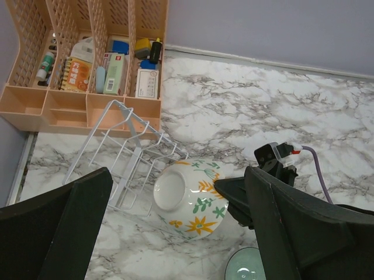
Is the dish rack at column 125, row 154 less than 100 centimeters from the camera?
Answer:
Yes
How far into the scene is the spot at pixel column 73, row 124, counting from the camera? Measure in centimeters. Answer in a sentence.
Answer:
Seen from the camera, the spot at pixel column 73, row 124 lies at a depth of 53.9 centimeters.
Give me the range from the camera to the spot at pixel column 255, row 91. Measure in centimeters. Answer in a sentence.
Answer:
The spot at pixel column 255, row 91 appears at a camera distance of 68.9 centimeters.
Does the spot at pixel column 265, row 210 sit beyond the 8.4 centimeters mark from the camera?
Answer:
Yes
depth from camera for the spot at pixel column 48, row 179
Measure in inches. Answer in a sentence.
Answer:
The camera is separated from the spot at pixel column 48, row 179 by 19.6 inches.
